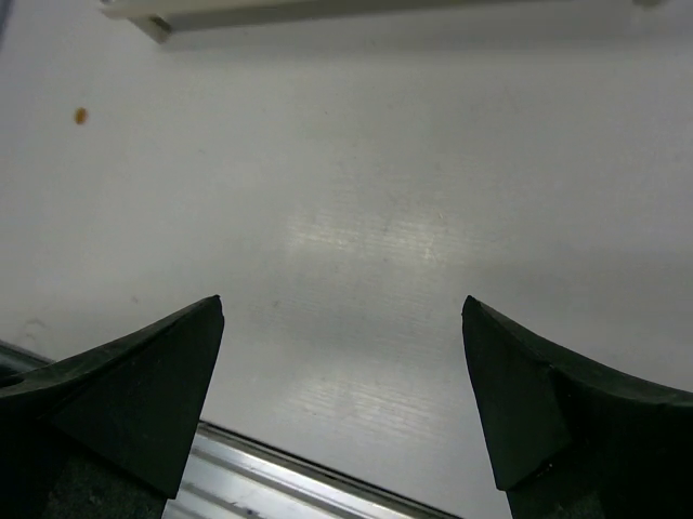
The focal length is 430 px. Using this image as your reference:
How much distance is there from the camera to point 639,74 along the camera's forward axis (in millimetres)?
274

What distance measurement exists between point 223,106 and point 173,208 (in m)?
0.111

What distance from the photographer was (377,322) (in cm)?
31.5

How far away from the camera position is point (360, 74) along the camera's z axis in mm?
357

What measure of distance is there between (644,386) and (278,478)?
1.014 feet

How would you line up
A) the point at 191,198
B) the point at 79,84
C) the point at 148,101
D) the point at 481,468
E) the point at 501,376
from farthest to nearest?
the point at 79,84 > the point at 148,101 > the point at 191,198 > the point at 481,468 > the point at 501,376

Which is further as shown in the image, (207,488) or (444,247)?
(207,488)

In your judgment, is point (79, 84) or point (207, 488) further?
point (79, 84)

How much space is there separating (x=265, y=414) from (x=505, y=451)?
0.882 feet

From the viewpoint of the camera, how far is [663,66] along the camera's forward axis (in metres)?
0.270

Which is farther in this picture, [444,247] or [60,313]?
[60,313]

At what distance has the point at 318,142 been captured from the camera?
1.188ft

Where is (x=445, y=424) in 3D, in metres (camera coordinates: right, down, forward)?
(0.060, 0.112, 0.285)

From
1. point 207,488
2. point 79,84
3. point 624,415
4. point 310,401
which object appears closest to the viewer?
point 624,415

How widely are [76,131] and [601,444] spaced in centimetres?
60.0

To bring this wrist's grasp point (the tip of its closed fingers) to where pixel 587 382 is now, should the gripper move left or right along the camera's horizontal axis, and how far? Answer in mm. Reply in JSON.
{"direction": "right", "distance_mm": 48}

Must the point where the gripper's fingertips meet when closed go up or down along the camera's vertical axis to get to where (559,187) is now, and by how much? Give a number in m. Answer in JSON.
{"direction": "up", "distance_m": 0.065}

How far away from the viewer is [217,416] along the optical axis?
356mm

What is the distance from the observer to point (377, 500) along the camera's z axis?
0.965ft

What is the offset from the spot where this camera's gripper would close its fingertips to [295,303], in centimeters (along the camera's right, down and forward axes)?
(-4.4, 1.9, 19.6)

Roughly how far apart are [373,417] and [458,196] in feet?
0.561

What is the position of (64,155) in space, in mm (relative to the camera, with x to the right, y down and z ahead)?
(-347, -122, 502)

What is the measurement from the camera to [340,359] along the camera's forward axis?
32.2cm

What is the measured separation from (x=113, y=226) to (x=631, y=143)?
470mm

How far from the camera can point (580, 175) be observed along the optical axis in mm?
278

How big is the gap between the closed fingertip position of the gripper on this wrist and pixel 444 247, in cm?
17.2

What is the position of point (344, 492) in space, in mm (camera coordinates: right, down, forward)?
(-8, 169, 304)
